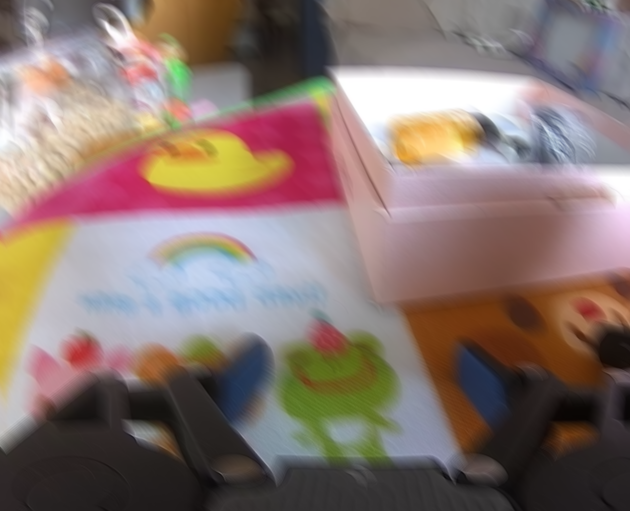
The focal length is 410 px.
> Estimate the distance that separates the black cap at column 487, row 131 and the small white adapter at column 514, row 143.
Approx. 0.023 m.
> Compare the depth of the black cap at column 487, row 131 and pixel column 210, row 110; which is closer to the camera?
The black cap at column 487, row 131.
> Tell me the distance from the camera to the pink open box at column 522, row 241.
Approx. 0.172 m.
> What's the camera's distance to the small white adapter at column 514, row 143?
Approx. 0.262 m.
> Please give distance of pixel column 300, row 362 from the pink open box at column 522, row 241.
Approx. 0.114 m.
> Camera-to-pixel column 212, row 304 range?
Approx. 0.194 m.
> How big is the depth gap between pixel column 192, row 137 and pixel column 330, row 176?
Approx. 0.070 m.
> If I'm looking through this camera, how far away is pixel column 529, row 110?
Approx. 0.257 m.
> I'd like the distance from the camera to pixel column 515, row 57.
Approx. 1.231 m.
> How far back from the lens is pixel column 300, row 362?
Approx. 0.166 m.
